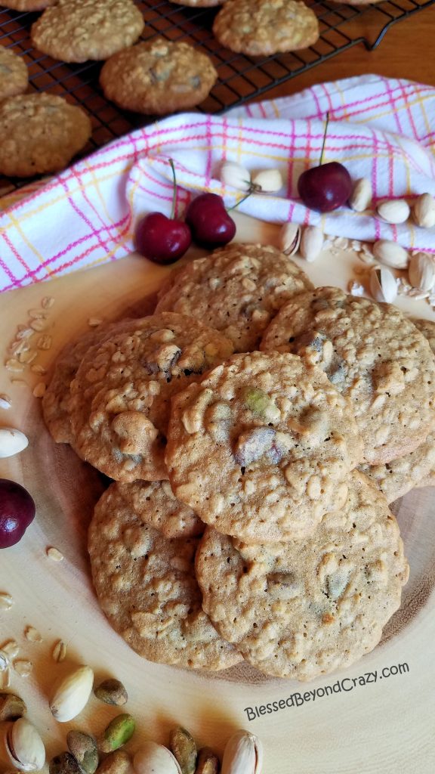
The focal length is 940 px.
Of the two, the cookie on wire rack near (157,77) and the cherry stem near (174,190), which is closest to the camera?
(1) the cookie on wire rack
(2) the cherry stem
Answer: 2
Estimate depth: the oatmeal cookie near (307,588).
(1) 23.6cm
(2) 48.6cm
(3) 16.5cm
(4) 33.9cm
Answer: 4
I'd like the distance from the camera to the dark red cherry near (161,237).
(1) 67.7cm
(2) 107.6cm
(3) 42.7cm
Answer: 3
